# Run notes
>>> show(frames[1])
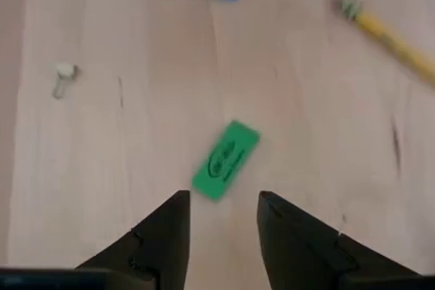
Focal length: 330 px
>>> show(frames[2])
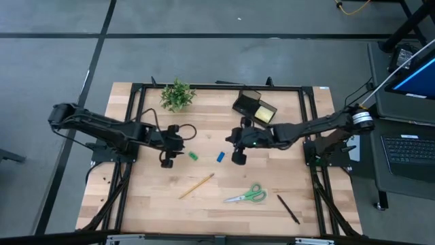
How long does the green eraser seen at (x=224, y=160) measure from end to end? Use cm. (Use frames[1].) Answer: I'd say 4.9 centimeters.
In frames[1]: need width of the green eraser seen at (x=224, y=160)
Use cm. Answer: It measures about 2.0 centimeters.
